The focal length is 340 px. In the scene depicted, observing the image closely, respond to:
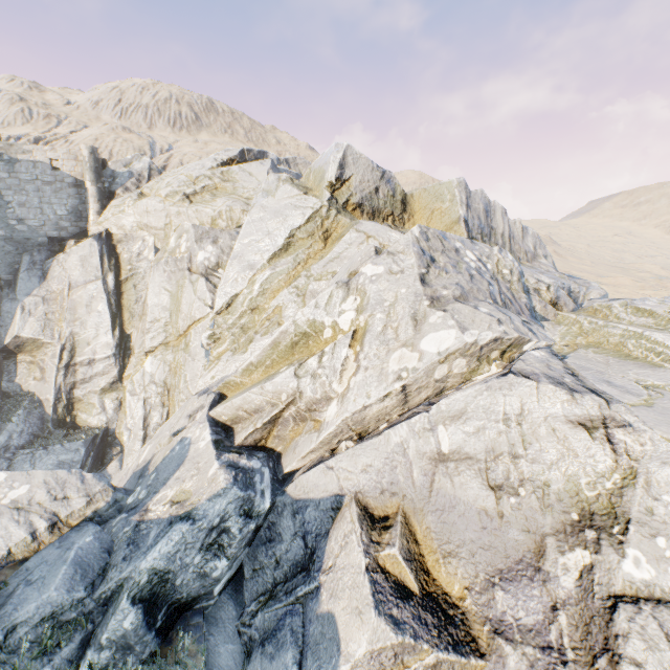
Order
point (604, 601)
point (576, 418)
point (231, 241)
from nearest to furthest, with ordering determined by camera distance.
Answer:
point (604, 601)
point (576, 418)
point (231, 241)

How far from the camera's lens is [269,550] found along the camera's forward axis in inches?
263

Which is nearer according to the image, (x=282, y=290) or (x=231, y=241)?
(x=282, y=290)

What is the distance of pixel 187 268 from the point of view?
61.0 ft

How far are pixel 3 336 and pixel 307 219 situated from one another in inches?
876

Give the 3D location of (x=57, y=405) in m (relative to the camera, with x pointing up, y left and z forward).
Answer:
(-4.41, 17.35, 20.91)

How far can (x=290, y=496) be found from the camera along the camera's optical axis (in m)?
6.96

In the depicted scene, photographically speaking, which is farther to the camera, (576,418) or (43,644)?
(43,644)

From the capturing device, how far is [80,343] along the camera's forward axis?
21797 mm

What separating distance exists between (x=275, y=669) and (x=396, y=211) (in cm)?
1851

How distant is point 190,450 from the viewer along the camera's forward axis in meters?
8.61

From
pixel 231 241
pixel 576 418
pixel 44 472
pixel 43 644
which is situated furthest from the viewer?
pixel 231 241

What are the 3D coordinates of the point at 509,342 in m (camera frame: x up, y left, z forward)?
(-0.18, -3.99, 7.68)

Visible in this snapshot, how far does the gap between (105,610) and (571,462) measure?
8.08m

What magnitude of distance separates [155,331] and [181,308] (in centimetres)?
219

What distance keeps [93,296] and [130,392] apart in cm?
833

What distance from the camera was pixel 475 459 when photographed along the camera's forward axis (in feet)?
17.8

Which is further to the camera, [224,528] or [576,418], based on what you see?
[224,528]

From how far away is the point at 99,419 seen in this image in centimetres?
2075

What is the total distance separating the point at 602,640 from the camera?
342 centimetres

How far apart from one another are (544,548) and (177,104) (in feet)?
338

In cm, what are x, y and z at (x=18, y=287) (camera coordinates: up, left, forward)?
(322, 2143, 2267)

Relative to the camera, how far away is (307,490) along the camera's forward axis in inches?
269
